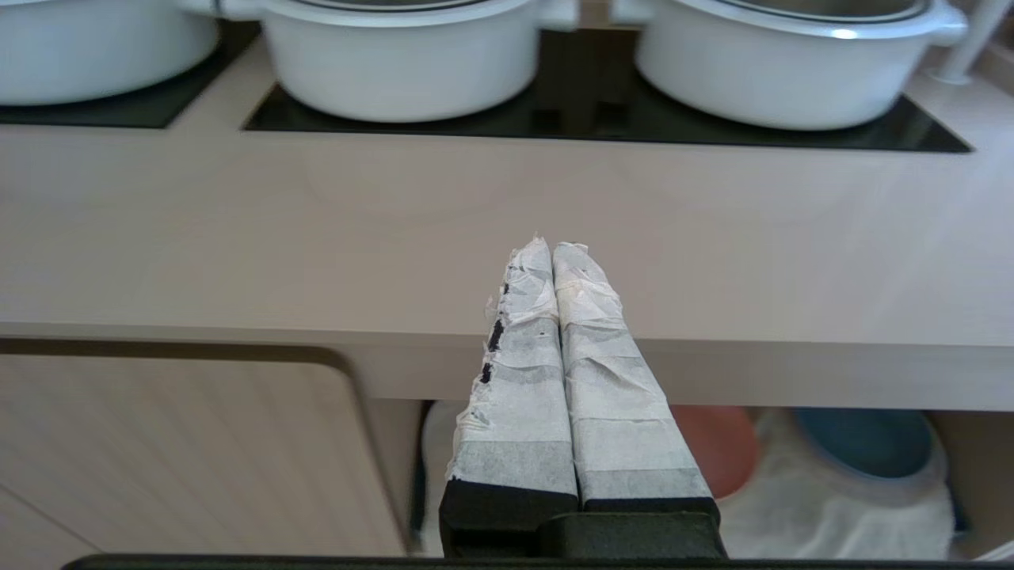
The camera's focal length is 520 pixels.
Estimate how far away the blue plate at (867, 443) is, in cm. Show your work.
Actual span: about 17.8 cm
Opposite edges: (811, 442), (932, 445)
Span in pixels = sqrt((932 - 811)^2 + (445 - 442)^2) = 121 px
Depth = focal length * actual span / span in pixels = 520 * 17.8 / 121 = 76.5 cm
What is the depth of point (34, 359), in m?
0.388
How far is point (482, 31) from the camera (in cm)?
52.3
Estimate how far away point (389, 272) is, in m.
0.409
